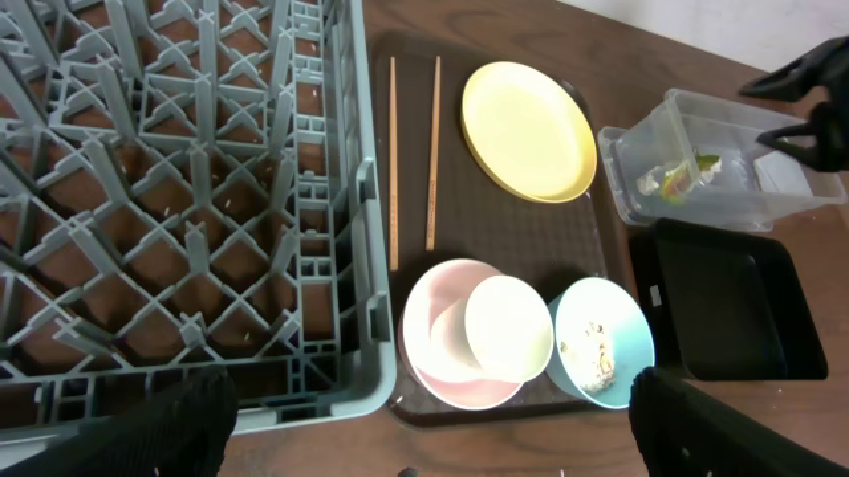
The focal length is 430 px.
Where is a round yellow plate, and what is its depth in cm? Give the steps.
Pixel: (525, 126)
Endpoints: (471, 78), (584, 190)
Size in the image = sqrt((584 - 471)**2 + (190 - 78)**2) = 159 px
True size ~ 18.5 cm
Depth = focal length * true size / size in the image = 430 * 18.5 / 159 = 50.0 cm
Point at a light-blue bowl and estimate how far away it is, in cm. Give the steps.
Pixel: (593, 300)
Endpoints: (600, 404), (602, 278)
Size in the image = sqrt((602 - 600)**2 + (404 - 278)**2) = 126 px
True size ~ 12.0 cm
Depth = focal length * true size / size in the image = 430 * 12.0 / 126 = 41.0 cm
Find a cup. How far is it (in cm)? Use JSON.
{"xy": [491, 330], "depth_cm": 30.7}
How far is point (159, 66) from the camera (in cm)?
34.9
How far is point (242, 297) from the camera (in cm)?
31.0
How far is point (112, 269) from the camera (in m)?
0.284
